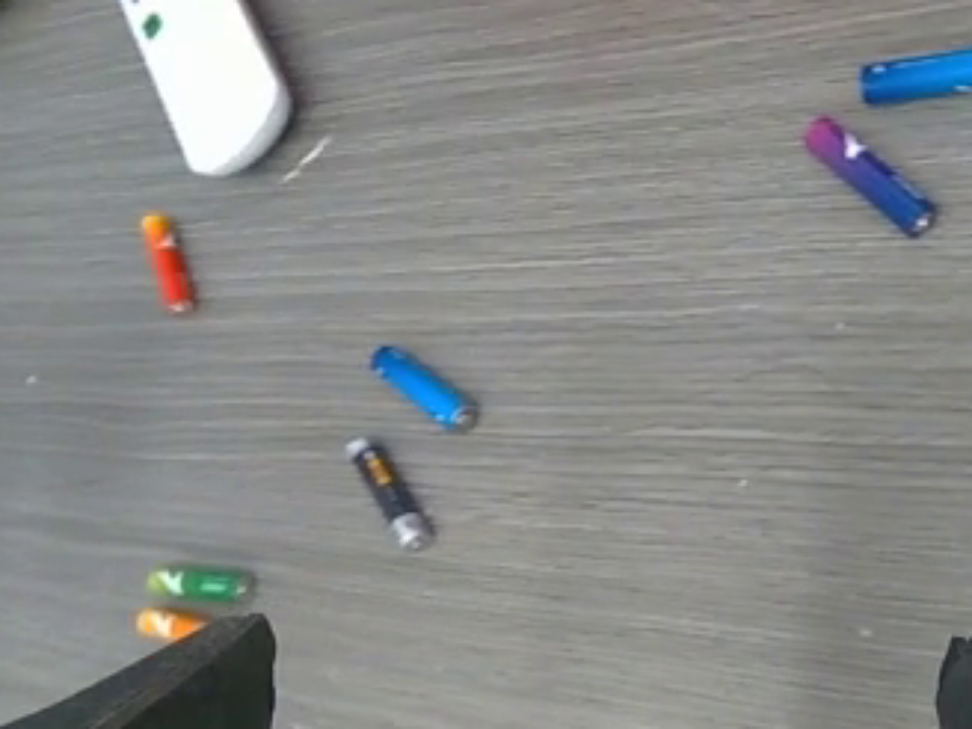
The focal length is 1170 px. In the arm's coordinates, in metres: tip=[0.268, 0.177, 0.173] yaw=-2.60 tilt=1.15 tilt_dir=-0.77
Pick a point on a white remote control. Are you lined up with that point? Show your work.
White remote control: pixel (200, 45)
Where the gripper would land, going straight down: (930, 702)
Gap right in the image ≈ -0.247 m
Gap up in the image ≈ 0.238 m
Image right, in the arm's axes = (cos(yaw), sin(yaw)) = (cos(-2.60), sin(-2.60)) = (-0.857, -0.516)
Image up, in the arm's axes = (-sin(yaw), cos(yaw)) = (0.516, -0.857)
Move = gap right · image right + gap up · image up = -0.247 · (-0.857, -0.516) + 0.238 · (0.516, -0.857) = (0.334, -0.077) m
Target = tip + move = (0.268, 0.177) + (0.334, -0.077) = (0.602, 0.100) m
Length of the move = √(0.334² + (-0.077)²) = 0.343 m
Lined up (within 0.02 m)? 0.343 ≥ 0.02, so no
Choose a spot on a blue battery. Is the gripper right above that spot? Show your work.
Blue battery: pixel (970, 69)
Where the gripper would land, going straight down: (930, 702)
Gap right in the image ≈ 0.022 m
Gap up in the image ≈ 0.157 m
Image right, in the arm's axes = (cos(yaw), sin(yaw)) = (cos(-2.60), sin(-2.60)) = (-0.857, -0.516)
Image up, in the arm's axes = (-sin(yaw), cos(yaw)) = (0.516, -0.857)
Move = gap right · image right + gap up · image up = 0.022 · (-0.857, -0.516) + 0.157 · (0.516, -0.857) = (0.062, -0.146) m
Target = tip + move = (0.268, 0.177) + (0.062, -0.146) = (0.330, 0.031) m
Length of the move = √(0.062² + (-0.146)²) = 0.159 m
Lined up (within 0.02 m)? 0.159 ≥ 0.02, so no
